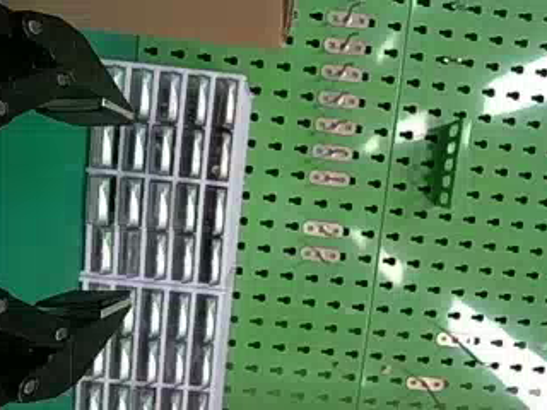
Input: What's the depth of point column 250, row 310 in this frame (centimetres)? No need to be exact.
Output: 77 centimetres
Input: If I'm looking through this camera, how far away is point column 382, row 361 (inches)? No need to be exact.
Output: 30 inches
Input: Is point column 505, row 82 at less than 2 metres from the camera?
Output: yes
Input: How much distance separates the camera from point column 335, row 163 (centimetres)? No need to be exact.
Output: 74 centimetres
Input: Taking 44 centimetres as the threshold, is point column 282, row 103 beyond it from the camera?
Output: yes
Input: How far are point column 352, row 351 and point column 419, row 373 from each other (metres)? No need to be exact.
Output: 0.15 metres
